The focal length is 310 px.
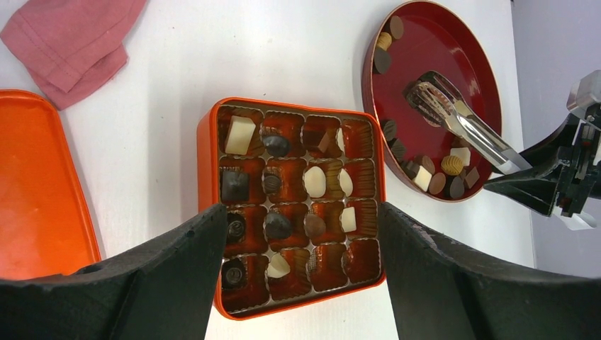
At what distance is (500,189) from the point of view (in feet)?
1.294

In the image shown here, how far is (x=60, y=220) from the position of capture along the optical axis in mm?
231

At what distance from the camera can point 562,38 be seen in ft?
2.086

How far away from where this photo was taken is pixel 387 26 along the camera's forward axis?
41.6cm

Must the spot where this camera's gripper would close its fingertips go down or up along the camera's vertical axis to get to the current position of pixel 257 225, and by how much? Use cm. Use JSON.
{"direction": "down", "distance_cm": 3.3}

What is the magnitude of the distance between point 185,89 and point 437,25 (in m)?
0.413

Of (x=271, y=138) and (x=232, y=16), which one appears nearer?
(x=271, y=138)

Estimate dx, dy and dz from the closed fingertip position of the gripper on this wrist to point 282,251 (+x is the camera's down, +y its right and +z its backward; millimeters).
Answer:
(58, -20, -143)

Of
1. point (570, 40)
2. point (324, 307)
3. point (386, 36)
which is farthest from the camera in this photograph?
point (570, 40)

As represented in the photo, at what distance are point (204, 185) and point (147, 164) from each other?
0.177ft

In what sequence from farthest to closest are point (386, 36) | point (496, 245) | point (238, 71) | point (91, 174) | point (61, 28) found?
point (496, 245), point (386, 36), point (238, 71), point (91, 174), point (61, 28)

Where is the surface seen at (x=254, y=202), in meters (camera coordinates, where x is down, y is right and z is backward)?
(0.030, -0.048, -0.293)

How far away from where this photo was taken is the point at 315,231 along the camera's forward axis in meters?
0.311

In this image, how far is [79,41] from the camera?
22.9cm

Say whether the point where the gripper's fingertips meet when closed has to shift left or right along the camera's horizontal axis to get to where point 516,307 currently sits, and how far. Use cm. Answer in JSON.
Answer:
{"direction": "right", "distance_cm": 3.8}

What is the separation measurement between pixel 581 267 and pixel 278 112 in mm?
679

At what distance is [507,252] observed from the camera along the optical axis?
54.8 centimetres

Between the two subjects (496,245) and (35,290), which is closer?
(35,290)

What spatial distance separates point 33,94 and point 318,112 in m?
0.227

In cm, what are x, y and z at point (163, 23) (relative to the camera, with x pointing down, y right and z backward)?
(-13.8, -13.3, -28.4)

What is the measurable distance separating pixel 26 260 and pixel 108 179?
76 millimetres

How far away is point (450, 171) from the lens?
45.2cm

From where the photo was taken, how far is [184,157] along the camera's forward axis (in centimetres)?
28.4

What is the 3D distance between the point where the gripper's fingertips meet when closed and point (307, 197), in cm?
16.4

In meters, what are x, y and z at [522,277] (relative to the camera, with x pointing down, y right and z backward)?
(0.021, 0.044, -0.061)

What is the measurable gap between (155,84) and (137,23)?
5.7cm

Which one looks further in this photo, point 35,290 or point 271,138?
point 271,138
